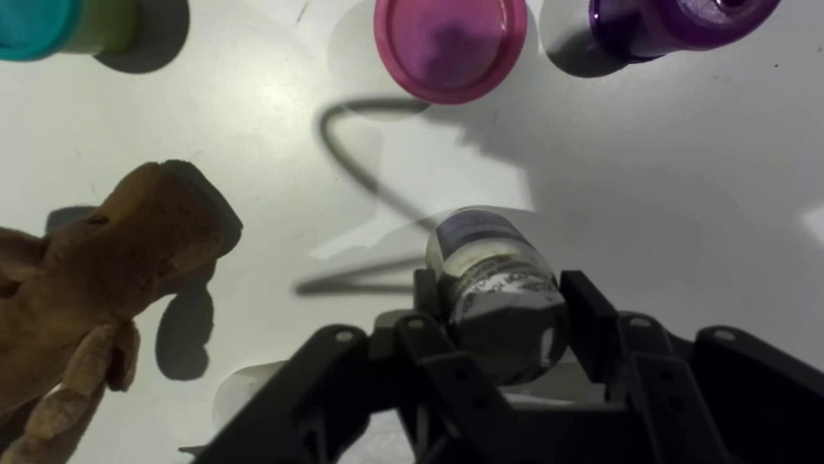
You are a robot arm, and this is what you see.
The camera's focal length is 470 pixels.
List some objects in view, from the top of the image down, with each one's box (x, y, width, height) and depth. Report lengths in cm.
- pink plastic lid container: [374, 0, 154, 104], 16.2 cm
- brown toy animal: [0, 163, 223, 301], 17.8 cm

